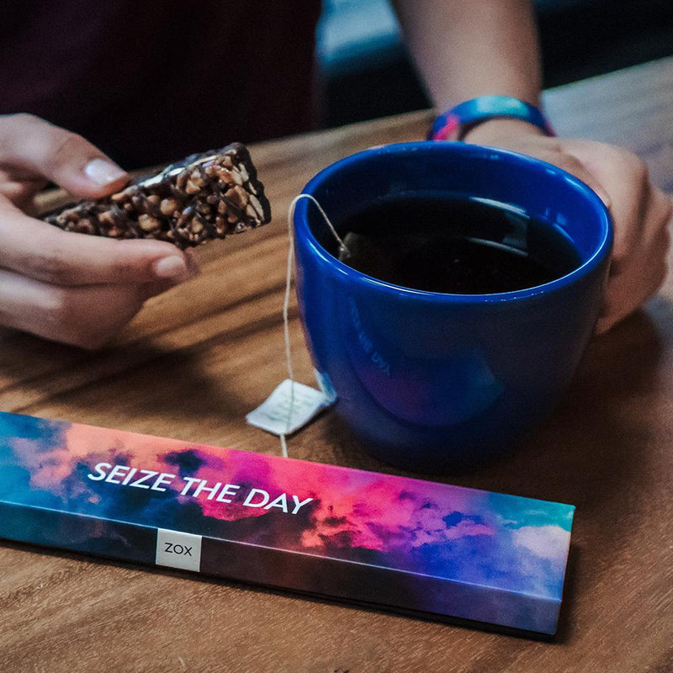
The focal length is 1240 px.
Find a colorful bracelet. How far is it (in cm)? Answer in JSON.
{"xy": [483, 113], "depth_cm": 54.9}
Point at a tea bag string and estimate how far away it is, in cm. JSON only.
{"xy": [286, 299], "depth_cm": 44.0}
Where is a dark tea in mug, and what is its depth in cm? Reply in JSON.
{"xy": [455, 246], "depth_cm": 42.2}
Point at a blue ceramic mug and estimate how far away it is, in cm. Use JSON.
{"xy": [447, 339], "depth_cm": 37.2}
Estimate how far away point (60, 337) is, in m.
0.468
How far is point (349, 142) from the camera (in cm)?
62.9
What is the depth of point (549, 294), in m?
0.368
